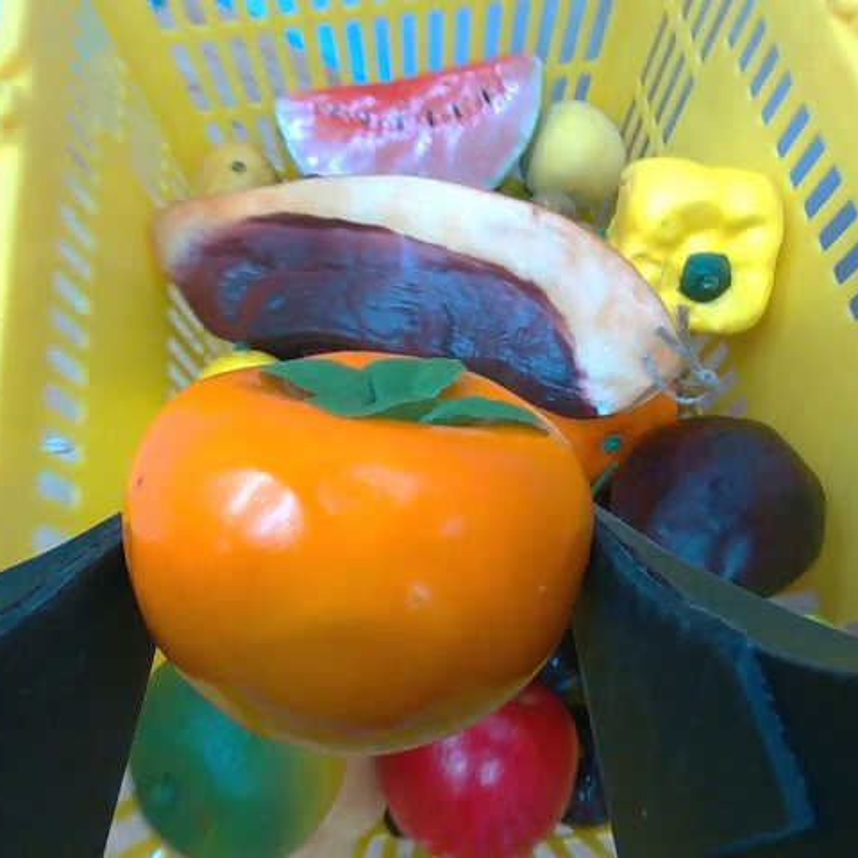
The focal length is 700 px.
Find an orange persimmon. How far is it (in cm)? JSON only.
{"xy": [358, 581], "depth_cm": 8.9}
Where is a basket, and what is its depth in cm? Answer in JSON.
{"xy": [95, 102], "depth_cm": 30.9}
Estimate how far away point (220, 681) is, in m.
0.097
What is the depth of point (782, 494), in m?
0.242
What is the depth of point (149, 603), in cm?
10.3
